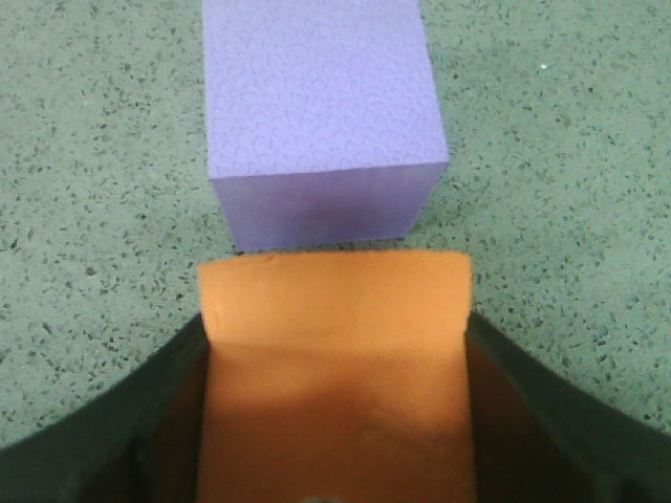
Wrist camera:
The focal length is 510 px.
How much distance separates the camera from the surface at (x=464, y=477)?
About 9.9cm
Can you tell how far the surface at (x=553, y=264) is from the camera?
About 18.4cm
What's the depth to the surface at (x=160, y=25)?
About 21.1cm
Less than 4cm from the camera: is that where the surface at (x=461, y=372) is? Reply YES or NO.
NO
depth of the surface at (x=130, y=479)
About 7.0cm
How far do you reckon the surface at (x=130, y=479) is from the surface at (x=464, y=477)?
About 6.2cm
